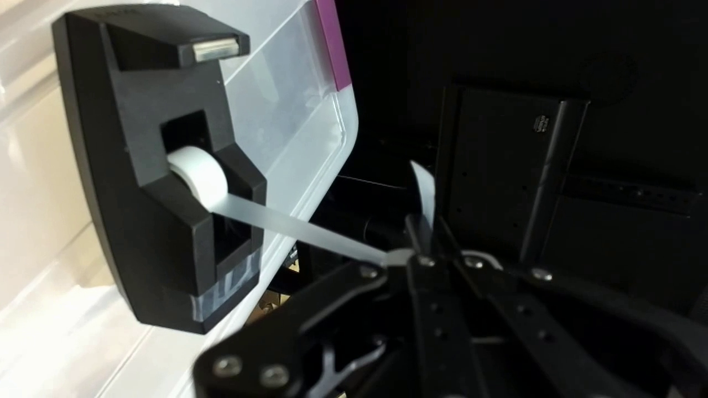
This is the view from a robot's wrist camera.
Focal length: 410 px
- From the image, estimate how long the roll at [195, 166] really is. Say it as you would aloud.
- three centimetres
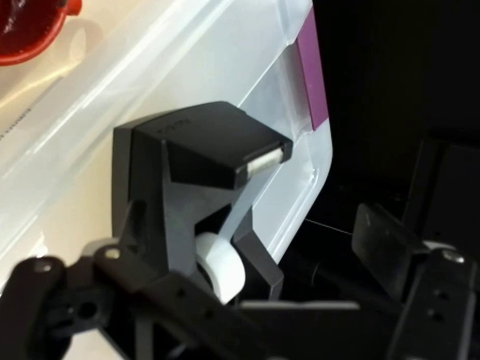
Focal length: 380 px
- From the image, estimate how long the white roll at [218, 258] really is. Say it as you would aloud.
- four centimetres
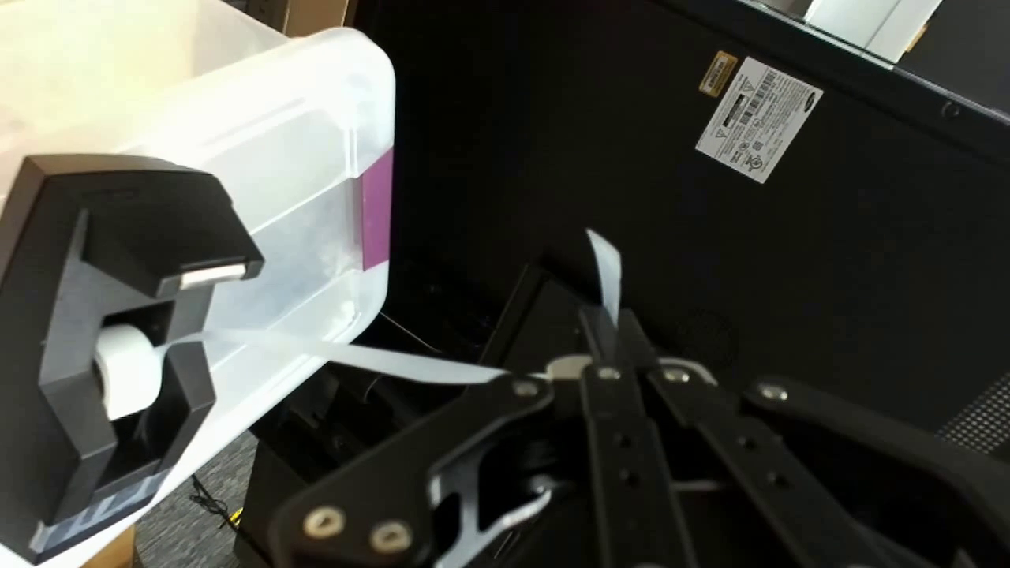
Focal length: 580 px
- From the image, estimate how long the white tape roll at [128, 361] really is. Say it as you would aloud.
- four centimetres
